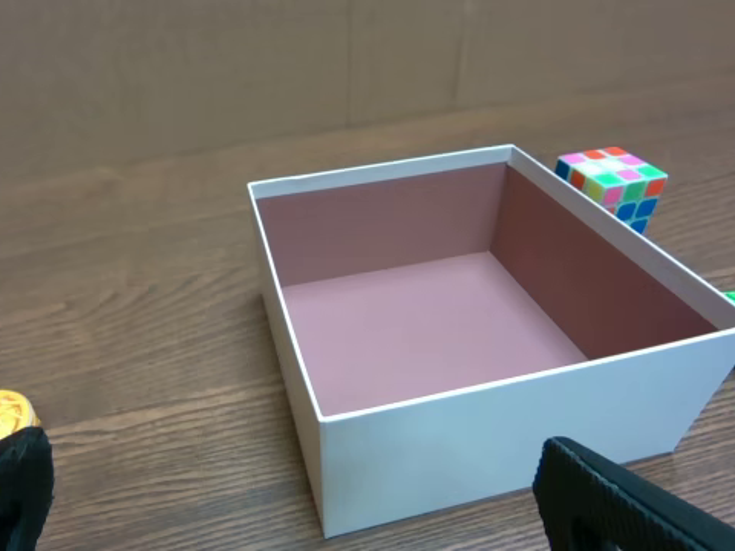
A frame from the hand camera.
Question: Left or right: where is the many-coloured puzzle cube relative to the jaws?
Answer: Right.

Question: Approach-axis distance from fingertips to the box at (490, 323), please. Report lengths in cm.
Answer: 21.7 centimeters.

Question: Which way is the box from the fingertips, left or right, and how far (cm)?
Answer: Right 13.2 centimeters.

